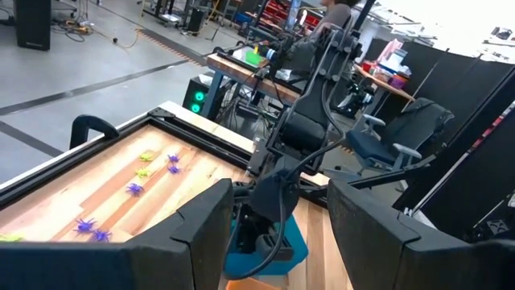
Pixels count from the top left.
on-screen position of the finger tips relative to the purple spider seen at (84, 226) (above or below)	above
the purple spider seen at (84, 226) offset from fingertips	left by 29.1 cm; down by 20.6 cm; forward by 24.8 cm
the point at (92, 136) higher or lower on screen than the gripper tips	higher
